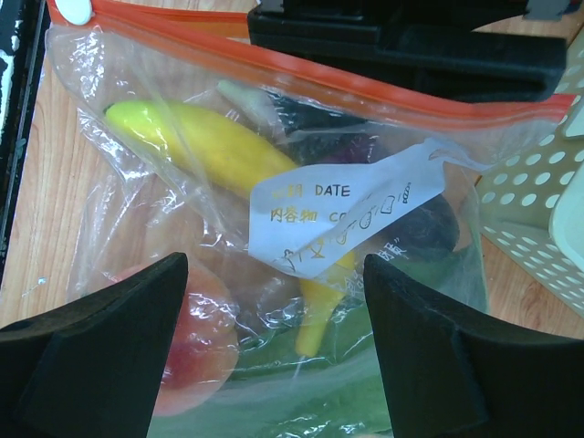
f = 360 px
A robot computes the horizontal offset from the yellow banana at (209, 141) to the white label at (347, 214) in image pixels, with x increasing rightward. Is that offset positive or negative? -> positive
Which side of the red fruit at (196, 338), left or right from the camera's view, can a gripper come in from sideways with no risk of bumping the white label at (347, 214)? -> left
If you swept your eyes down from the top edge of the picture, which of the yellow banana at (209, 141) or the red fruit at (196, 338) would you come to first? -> the yellow banana
